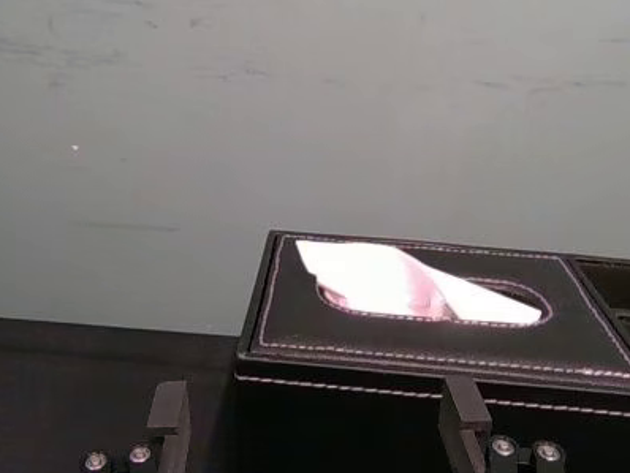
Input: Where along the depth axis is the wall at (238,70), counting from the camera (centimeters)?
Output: About 60.6 cm
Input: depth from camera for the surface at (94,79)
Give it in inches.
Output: About 24.2 in
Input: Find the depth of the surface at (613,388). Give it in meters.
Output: About 0.260 m
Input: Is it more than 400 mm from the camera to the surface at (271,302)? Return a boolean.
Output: False
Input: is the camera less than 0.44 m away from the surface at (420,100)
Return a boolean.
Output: False
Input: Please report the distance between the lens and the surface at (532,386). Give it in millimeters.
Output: About 258 mm
